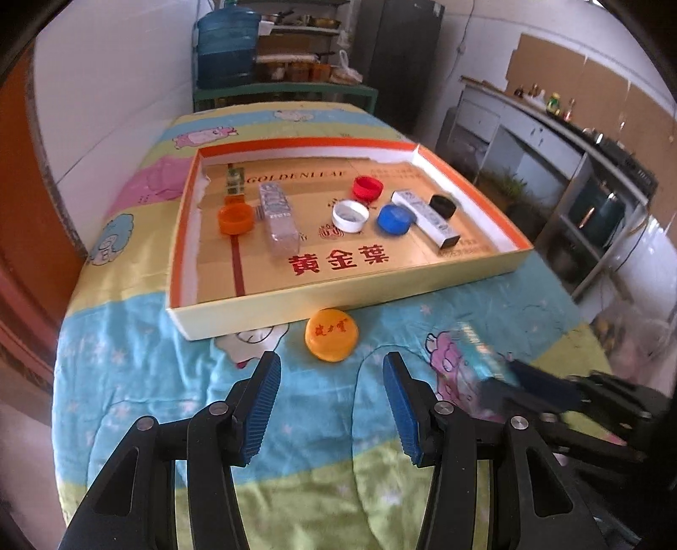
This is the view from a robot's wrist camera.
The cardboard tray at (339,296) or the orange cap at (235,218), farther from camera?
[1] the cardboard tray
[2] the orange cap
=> [2]
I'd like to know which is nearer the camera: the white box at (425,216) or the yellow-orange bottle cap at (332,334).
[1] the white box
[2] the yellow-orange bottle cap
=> [2]
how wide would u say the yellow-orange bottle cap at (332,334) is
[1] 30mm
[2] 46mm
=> [1]
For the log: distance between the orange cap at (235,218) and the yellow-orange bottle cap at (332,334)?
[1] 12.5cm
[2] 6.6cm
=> [1]
